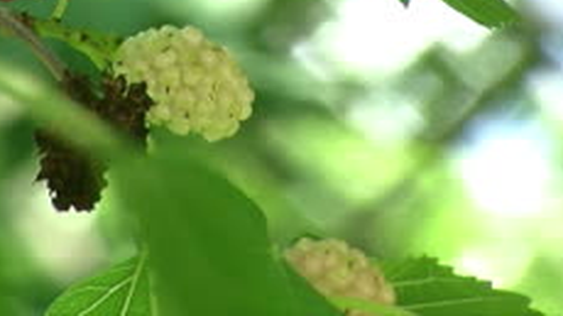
Identify whichever of the brown branch located at (11, 28) and the spot at pixel (167, 194) lies farther from the camera. Tell me briefly. -> The brown branch located at (11, 28) is further away.
the depth at the unripe white mulberry located at (187, 82)? Tell me briefly. -> 15.7 inches from the camera.
Work out how far the spot at pixel (128, 79) is from the camera's viewpoint. Tell me briefly. -> Maybe 15.5 inches.
How far does the camera sit from the spot at pixel (152, 72)? Tell me briefly. -> Roughly 15.5 inches.
Give the depth of the spot at pixel (160, 82) relative to the camera. Tell me briefly. -> Looks like 15.5 inches.
What distance separates the spot at pixel (167, 194) from the unripe white mulberry located at (187, 82)? Tell me briefly. -> Roughly 3.1 inches.
